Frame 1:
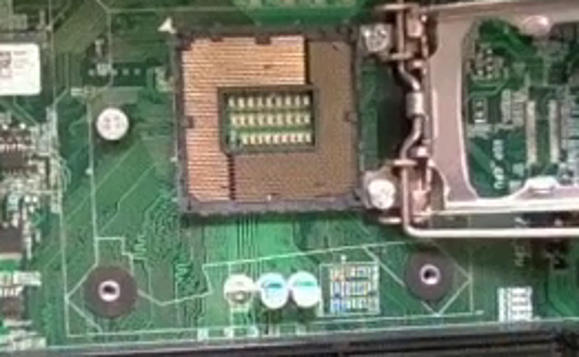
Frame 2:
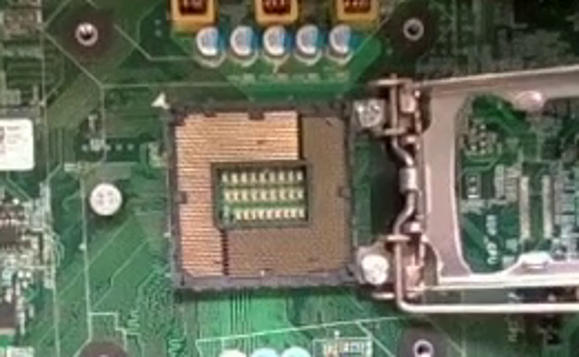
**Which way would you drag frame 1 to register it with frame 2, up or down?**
Down.

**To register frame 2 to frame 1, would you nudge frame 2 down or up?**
Up.

